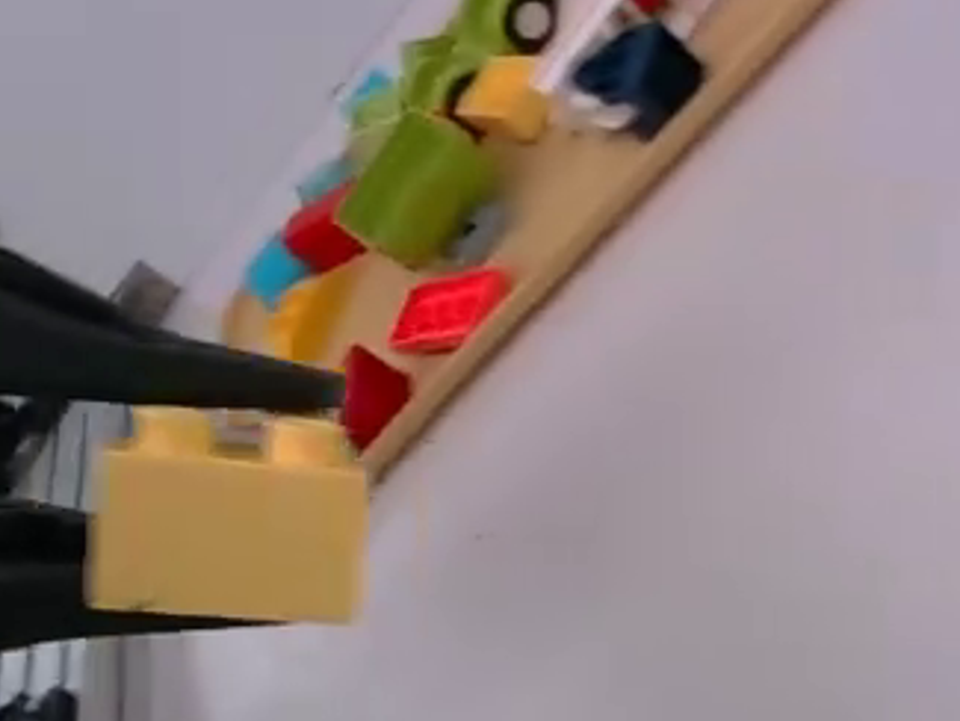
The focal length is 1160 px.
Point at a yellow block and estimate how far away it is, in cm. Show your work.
Pixel: (497, 104)
Edge pixels: (496, 130), (523, 58)
Size in the image = sqrt((523 - 496)^2 + (130 - 58)^2) = 77 px
Physical size: about 3.7 cm
Distance from the camera = focal length * physical size / size in the image = 1160 * 3.7 / 77 = 55.7 cm
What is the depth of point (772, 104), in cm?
41.5
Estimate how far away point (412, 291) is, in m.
0.528
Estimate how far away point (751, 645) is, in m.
0.315
